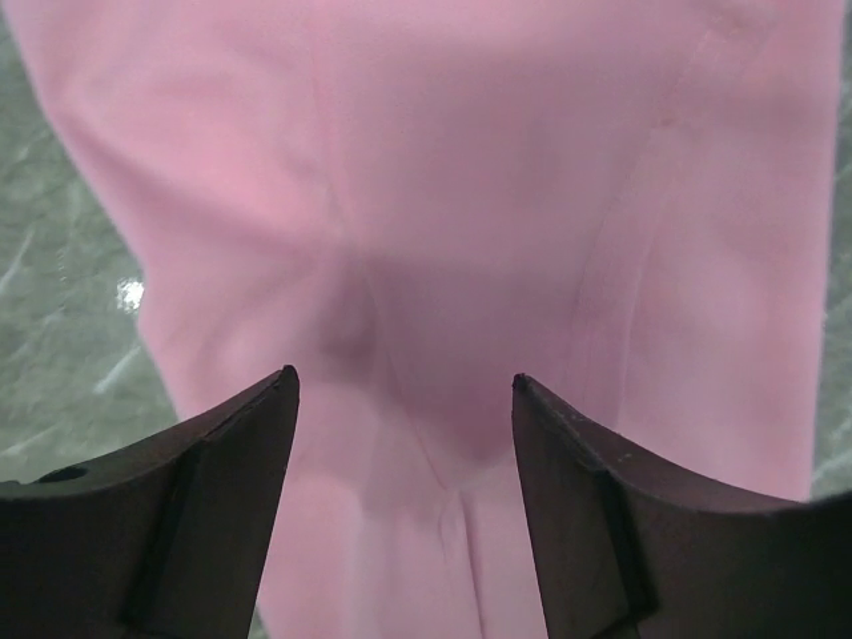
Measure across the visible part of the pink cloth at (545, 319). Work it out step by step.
Real span ≈ 24.0 cm
Endpoints: (140, 319), (820, 319)
Span in the image = 820 − 140 = 680 px
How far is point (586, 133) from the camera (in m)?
0.161
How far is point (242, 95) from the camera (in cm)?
15.2
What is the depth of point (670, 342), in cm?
18.8
